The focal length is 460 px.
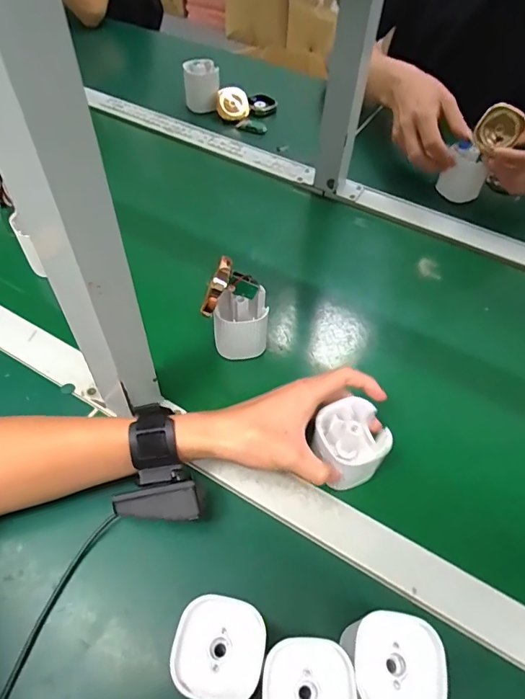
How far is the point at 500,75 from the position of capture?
29.99 inches

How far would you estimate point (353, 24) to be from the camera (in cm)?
50.2

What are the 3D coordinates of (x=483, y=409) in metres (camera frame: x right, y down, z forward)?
(0.292, 0.080, 0.605)

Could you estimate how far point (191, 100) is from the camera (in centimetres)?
79.9

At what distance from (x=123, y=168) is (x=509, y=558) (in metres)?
0.769

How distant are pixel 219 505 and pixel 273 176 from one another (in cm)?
51.8

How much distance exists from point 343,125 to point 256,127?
8.92 inches

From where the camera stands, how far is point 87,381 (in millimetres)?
454

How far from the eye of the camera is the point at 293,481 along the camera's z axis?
0.408m

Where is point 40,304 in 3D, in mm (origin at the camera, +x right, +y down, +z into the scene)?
(-289, -59, 595)

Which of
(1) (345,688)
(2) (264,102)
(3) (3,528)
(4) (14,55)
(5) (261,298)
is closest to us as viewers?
(4) (14,55)

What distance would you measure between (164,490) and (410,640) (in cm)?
19.5

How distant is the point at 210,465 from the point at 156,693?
16.5 centimetres

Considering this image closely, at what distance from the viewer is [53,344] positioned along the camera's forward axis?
488mm

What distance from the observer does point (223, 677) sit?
27.7cm

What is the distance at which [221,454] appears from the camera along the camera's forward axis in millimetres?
352

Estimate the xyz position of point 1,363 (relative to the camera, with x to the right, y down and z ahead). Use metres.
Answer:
(-0.270, 0.015, 0.474)

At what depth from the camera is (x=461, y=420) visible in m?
0.617

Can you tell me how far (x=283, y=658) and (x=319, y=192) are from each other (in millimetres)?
594

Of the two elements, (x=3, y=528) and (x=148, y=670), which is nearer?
(x=148, y=670)

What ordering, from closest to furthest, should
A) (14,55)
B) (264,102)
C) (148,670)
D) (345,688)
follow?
(14,55) < (345,688) < (148,670) < (264,102)

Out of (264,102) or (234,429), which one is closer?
(234,429)

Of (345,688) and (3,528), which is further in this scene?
(3,528)
